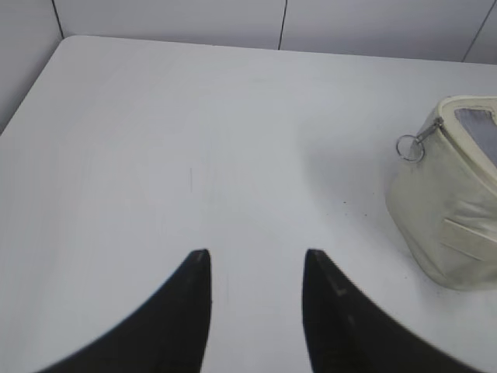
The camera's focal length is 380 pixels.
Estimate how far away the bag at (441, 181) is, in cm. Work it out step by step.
True span ≈ 18.6 cm
Endpoints: (441, 101), (441, 285)
Span in the image = 285 − 101 = 184 px
Distance from the camera = focal length × true span ÷ span in the image = 380 × 18.6 ÷ 184 = 38.4 cm
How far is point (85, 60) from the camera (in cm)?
61.0
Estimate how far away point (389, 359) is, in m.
0.065
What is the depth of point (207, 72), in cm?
61.7
